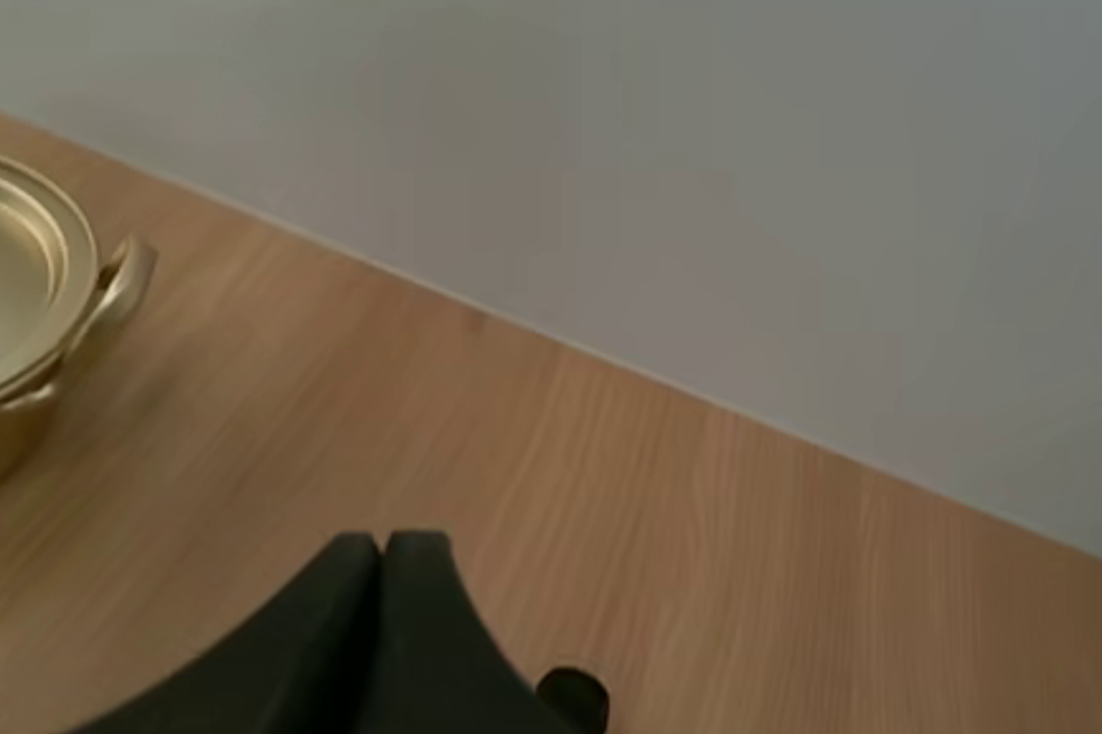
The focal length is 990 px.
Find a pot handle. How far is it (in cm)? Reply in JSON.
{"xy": [125, 278], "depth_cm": 34.8}
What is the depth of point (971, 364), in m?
0.46
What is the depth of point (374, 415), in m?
0.46
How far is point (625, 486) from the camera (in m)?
0.46
